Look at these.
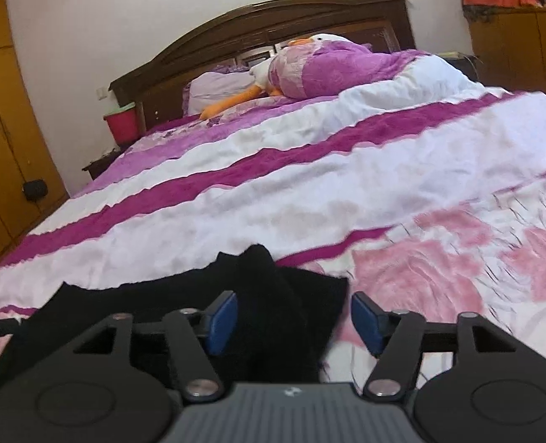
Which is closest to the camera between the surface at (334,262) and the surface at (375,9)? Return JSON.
{"estimate": "surface at (334,262)"}

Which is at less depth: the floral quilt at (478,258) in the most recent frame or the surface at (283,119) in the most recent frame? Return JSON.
{"estimate": "floral quilt at (478,258) in the most recent frame"}

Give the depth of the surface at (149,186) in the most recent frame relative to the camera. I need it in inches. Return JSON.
{"estimate_in": 28.1}

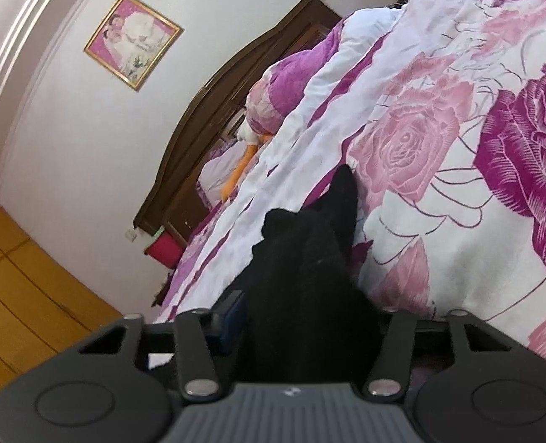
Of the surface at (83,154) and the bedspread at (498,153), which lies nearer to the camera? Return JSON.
{"estimate": "bedspread at (498,153)"}

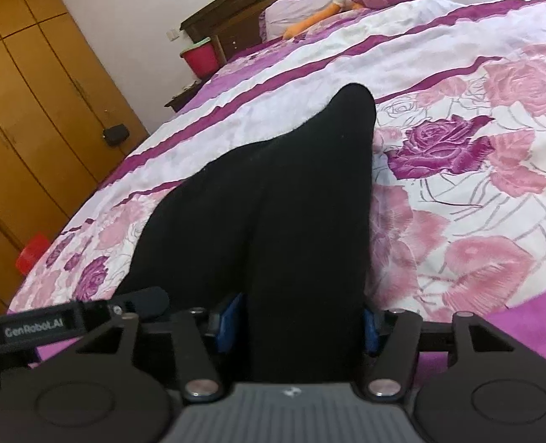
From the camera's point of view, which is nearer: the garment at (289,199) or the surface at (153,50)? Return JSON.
{"estimate": "garment at (289,199)"}

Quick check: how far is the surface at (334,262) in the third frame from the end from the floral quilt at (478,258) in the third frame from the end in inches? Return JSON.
{"estimate_in": 4.9}

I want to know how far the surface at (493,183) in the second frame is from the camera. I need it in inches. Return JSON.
{"estimate_in": 3.7}

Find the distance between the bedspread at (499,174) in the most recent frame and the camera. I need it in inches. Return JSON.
{"estimate_in": 6.4}

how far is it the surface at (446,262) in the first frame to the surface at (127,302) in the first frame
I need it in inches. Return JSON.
{"estimate_in": 12.4}

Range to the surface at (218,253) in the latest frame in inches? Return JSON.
{"estimate_in": 6.8}

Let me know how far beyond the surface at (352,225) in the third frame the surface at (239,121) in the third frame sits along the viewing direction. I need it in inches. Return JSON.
{"estimate_in": 14.4}

